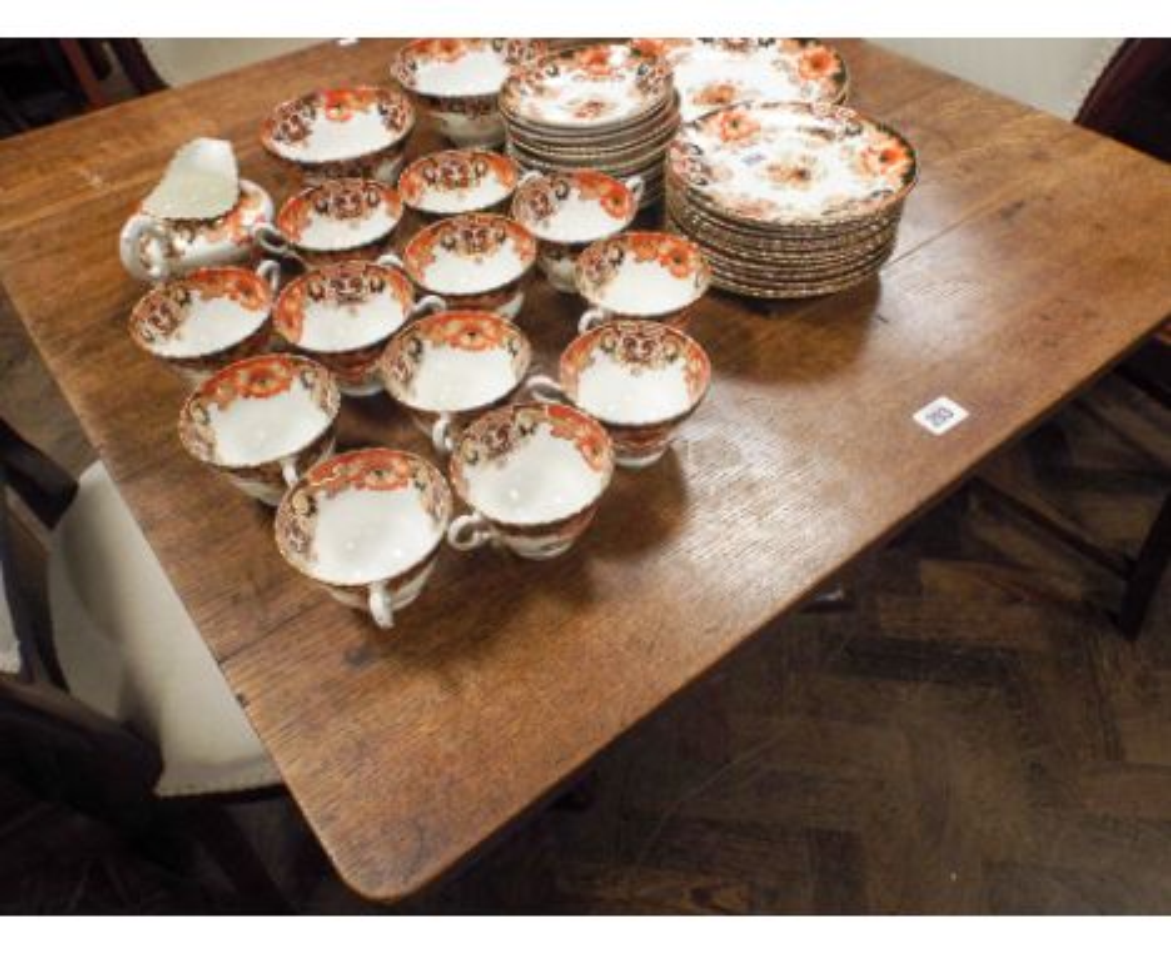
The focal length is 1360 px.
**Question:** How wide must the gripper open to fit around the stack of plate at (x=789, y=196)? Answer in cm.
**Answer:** 17.0 centimeters

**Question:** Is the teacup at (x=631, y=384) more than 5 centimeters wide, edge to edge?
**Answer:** yep

